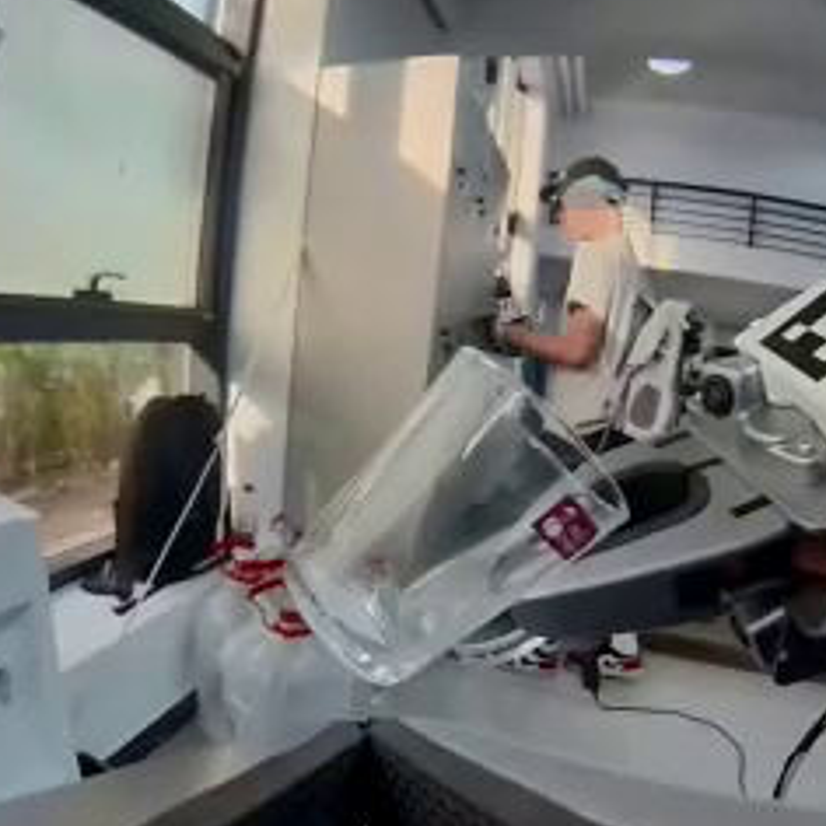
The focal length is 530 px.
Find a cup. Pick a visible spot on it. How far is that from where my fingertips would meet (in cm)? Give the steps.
Where the fingertips would meet: pixel (405, 692), depth ≈ 11.0 cm
Cup: pixel (484, 495), depth ≈ 15.9 cm
Forward = object depth - fingertip depth = 15.9 - 11.0 = 4.9 cm
Right of the fingertips ≈ 2.7 cm
Down from the fingertips ≈ -3.9 cm
Straight-line distance = sqrt(forward^2 + right^2 + down^2) = sqrt(4.9^2 + 2.7^2 + (-3.9)^2) = 6.8 cm
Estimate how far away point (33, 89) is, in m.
0.911
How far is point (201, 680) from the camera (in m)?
1.299
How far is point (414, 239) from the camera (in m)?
1.371
